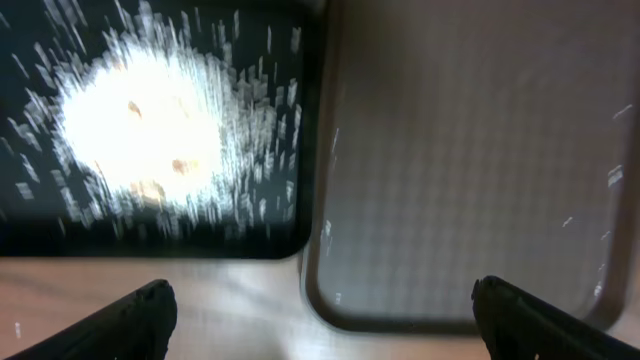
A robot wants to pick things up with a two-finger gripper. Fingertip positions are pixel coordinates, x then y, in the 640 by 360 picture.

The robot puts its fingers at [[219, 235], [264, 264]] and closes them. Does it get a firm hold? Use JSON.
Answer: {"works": false, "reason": "slips"}

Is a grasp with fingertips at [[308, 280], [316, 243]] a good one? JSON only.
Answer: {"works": false, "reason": "finger_hits_object"}

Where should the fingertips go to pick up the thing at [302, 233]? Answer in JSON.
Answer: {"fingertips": [[233, 227], [253, 268]]}

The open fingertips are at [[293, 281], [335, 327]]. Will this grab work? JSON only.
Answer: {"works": false, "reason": "slips"}

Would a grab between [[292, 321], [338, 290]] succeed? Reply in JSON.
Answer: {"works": true}

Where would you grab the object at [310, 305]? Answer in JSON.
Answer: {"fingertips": [[286, 321], [343, 288]]}

